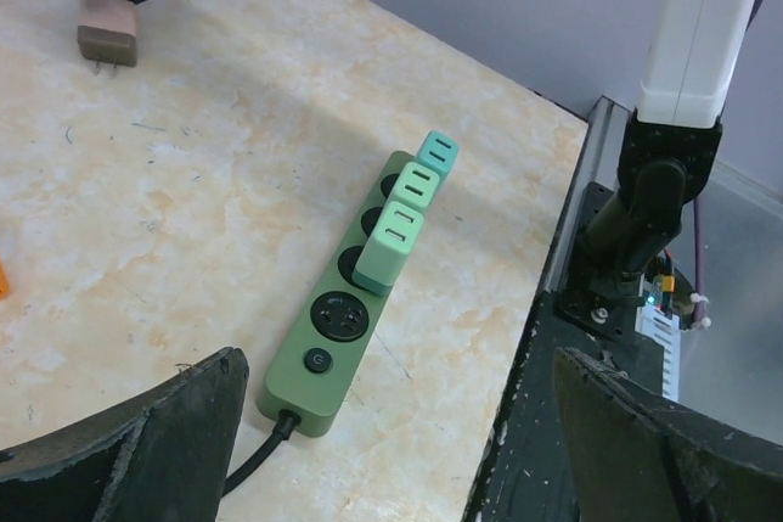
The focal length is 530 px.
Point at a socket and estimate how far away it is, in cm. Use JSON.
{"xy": [300, 389], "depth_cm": 28.9}
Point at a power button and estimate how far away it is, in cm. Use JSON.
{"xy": [319, 358], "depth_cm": 30.2}
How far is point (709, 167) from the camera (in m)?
0.368
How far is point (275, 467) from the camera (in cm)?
28.9
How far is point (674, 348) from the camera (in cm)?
44.8
